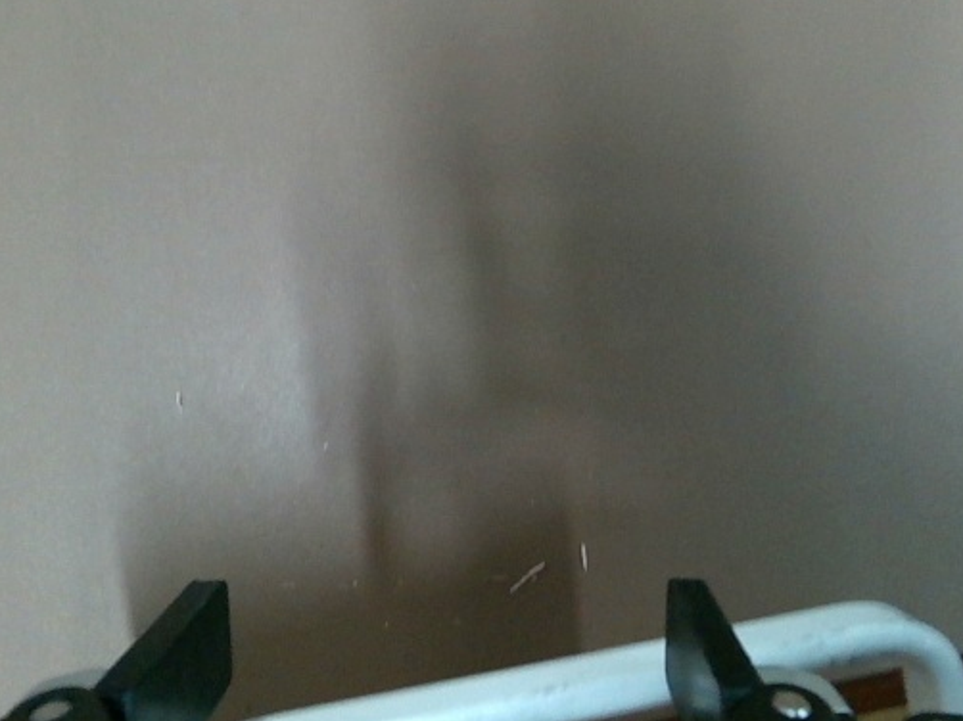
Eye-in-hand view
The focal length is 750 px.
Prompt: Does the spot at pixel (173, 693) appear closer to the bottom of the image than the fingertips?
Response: yes

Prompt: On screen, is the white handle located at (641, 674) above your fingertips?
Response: no

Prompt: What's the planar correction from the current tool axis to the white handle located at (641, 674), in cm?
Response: right by 4.2 cm / down by 1.4 cm

